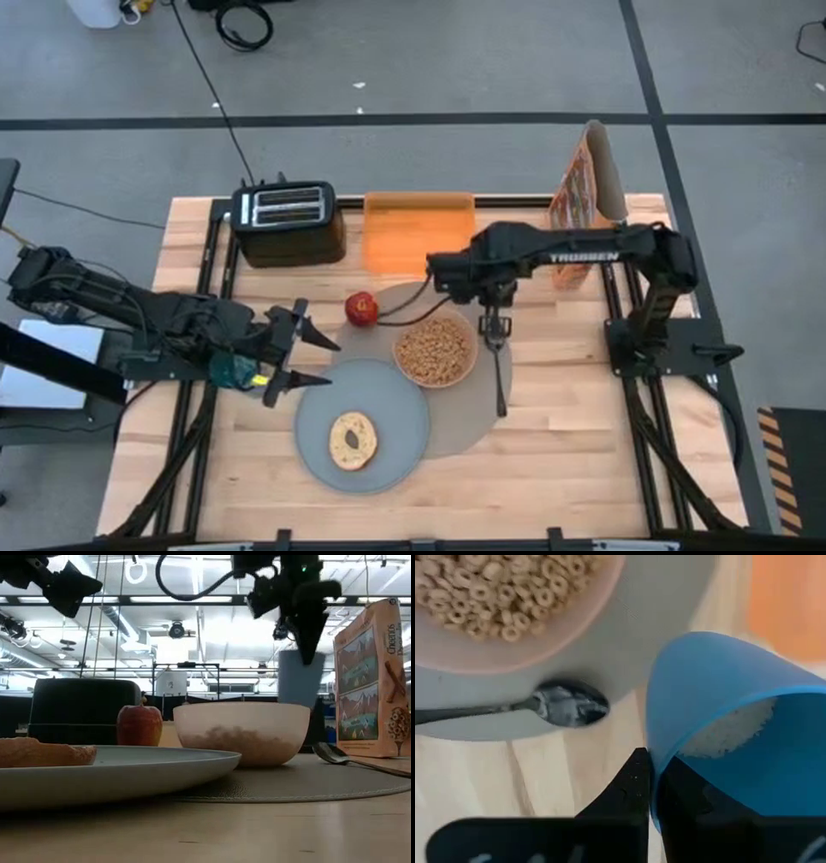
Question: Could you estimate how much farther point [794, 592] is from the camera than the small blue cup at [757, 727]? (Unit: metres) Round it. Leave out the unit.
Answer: 0.08

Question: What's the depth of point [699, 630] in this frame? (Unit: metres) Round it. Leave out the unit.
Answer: 0.23

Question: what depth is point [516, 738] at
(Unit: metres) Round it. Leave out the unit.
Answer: 0.25

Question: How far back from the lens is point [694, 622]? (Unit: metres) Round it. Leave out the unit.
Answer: 0.23

